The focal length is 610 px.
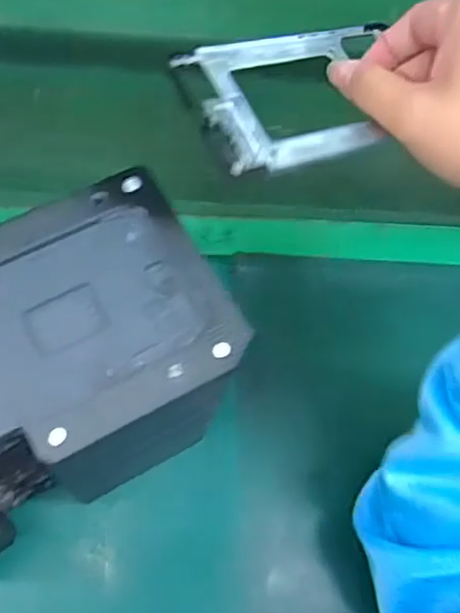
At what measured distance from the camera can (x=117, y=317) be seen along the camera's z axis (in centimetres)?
27.7

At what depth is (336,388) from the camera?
442mm

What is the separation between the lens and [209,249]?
1.525 feet

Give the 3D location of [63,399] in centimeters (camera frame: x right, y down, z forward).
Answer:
(-7.1, 3.9, 25.4)

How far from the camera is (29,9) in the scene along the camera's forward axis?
800 mm

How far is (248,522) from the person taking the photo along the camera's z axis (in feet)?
1.337

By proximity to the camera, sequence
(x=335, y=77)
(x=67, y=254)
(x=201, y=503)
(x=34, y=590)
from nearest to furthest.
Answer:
1. (x=67, y=254)
2. (x=335, y=77)
3. (x=34, y=590)
4. (x=201, y=503)

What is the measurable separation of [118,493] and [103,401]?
15.9 cm

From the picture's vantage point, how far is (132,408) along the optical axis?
10.06 inches

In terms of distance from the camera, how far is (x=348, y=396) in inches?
17.29

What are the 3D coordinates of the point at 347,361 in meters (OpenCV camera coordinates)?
(0.083, 0.040, 0.450)

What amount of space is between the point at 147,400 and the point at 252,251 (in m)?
0.236

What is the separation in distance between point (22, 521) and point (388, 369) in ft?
0.872

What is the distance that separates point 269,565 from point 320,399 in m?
0.114

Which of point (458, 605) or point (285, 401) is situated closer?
point (458, 605)

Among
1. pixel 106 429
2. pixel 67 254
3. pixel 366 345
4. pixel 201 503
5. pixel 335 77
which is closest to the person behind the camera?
pixel 106 429

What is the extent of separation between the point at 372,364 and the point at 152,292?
0.218 meters

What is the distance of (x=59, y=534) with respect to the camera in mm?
377

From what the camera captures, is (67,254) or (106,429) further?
(67,254)

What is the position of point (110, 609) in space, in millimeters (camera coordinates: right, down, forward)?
(-73, 184, 372)

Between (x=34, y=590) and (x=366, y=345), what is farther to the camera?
(x=366, y=345)

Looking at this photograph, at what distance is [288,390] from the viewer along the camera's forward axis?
0.438 metres
